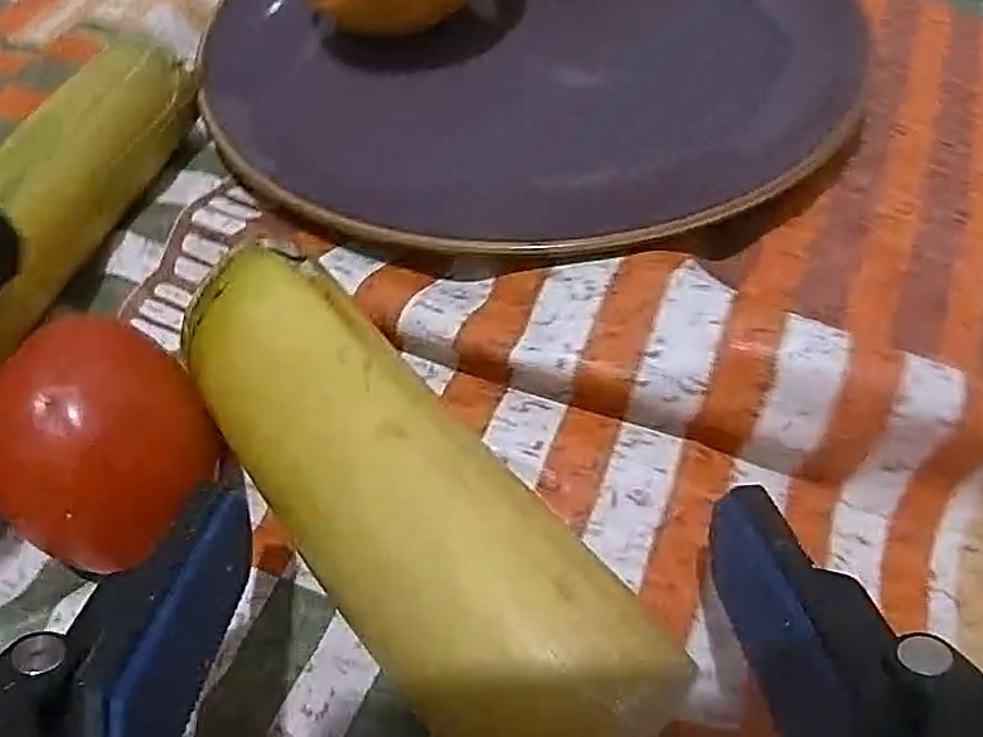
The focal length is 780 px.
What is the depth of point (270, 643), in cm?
12.2
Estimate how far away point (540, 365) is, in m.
0.15
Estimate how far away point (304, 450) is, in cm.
11.7
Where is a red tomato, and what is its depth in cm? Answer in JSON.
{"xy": [95, 428], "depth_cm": 11.5}
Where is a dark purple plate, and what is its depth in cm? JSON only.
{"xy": [662, 93], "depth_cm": 19.5}
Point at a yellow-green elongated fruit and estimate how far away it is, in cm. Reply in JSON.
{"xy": [514, 645], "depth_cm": 9.3}
